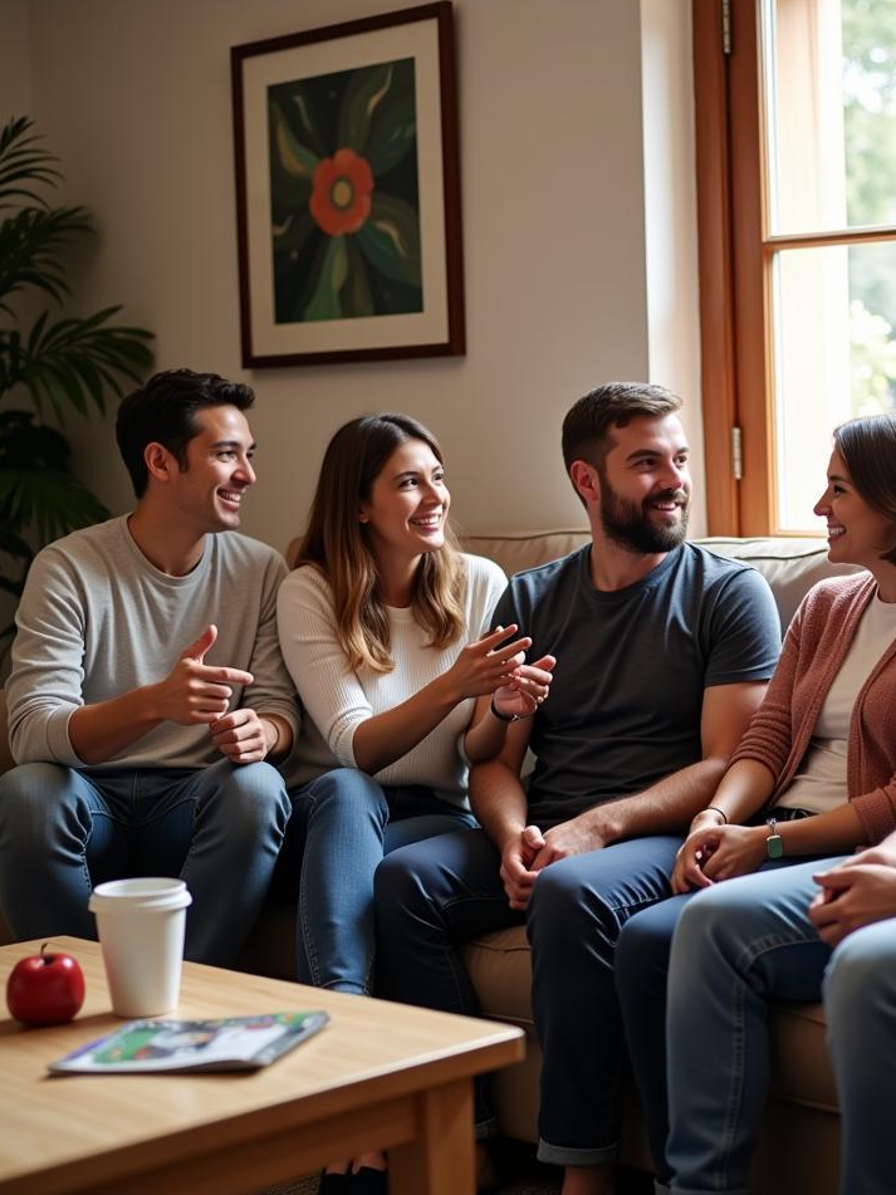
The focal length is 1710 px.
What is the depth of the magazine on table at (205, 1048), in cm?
171.3
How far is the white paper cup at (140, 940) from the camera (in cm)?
185.8
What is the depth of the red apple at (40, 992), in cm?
185.8
